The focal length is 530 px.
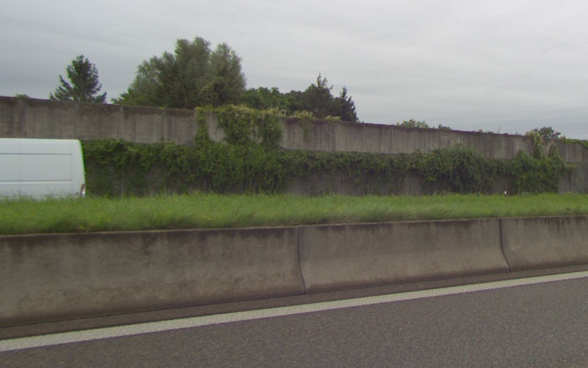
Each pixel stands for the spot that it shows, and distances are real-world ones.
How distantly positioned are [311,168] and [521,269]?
3105 centimetres

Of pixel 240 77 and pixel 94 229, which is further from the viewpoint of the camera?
pixel 240 77

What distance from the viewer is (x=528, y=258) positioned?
8.17 m

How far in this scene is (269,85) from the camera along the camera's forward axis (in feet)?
184

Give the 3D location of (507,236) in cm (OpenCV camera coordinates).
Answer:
(342, 82, 817)

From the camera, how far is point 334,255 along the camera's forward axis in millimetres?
6889

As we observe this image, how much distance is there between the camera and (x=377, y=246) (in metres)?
7.20

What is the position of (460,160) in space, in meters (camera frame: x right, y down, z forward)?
(14.16, -1.94, 43.73)

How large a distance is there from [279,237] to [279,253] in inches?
7.4

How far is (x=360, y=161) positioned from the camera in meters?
40.1

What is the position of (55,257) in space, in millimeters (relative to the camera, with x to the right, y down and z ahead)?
(-2364, 702, 5638)

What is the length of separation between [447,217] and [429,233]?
414 mm

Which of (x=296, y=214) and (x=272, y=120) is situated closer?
(x=296, y=214)

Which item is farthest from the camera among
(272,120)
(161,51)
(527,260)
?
(161,51)

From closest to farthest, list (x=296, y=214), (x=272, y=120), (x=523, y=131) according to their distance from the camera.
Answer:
(x=296, y=214) → (x=272, y=120) → (x=523, y=131)

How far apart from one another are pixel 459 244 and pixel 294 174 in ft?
101

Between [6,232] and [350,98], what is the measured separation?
5383 cm

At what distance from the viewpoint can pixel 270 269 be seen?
6.51m

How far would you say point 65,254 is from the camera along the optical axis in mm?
5670

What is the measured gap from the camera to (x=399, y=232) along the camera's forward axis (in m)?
7.33

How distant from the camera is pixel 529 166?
155 ft

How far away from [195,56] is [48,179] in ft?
172

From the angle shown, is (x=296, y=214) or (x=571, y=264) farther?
(x=571, y=264)
